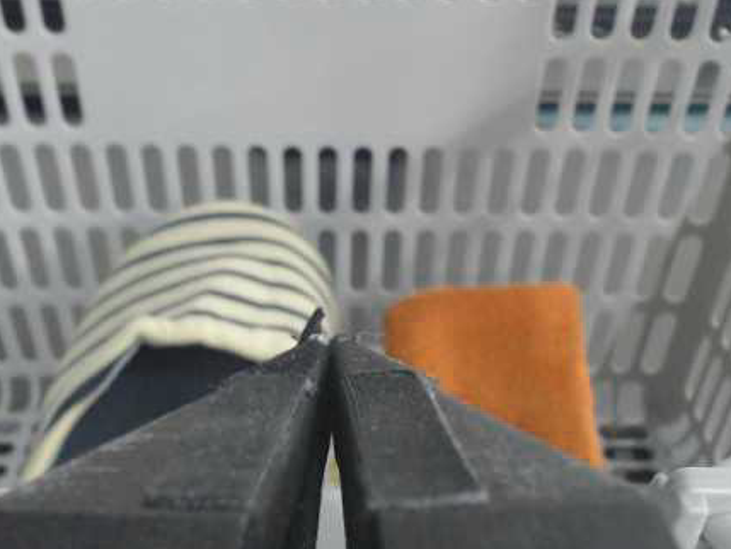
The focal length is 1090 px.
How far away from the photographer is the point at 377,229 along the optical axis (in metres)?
0.51

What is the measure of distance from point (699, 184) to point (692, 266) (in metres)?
0.05

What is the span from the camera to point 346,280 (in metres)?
0.53

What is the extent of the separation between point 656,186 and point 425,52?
0.427 ft

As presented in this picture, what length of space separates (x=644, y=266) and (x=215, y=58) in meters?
0.23

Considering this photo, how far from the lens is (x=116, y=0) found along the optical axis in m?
0.43

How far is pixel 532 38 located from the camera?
1.480ft

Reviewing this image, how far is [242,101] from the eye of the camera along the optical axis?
1.532 ft

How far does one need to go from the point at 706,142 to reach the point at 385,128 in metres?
0.14

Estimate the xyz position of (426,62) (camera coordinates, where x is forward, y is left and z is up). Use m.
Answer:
(0.457, -0.026, 0.089)

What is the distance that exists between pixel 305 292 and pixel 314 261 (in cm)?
3.8

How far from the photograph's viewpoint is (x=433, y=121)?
476 mm

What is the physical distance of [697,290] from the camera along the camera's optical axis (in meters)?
0.53

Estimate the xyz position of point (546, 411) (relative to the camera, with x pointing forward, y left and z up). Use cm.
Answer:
(40.0, -6.7, -5.1)

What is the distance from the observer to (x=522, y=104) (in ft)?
1.54

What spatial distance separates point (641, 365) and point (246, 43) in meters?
0.26

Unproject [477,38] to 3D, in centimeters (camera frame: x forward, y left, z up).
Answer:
(45.1, -4.6, 9.7)

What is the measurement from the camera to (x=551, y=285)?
44.9 centimetres
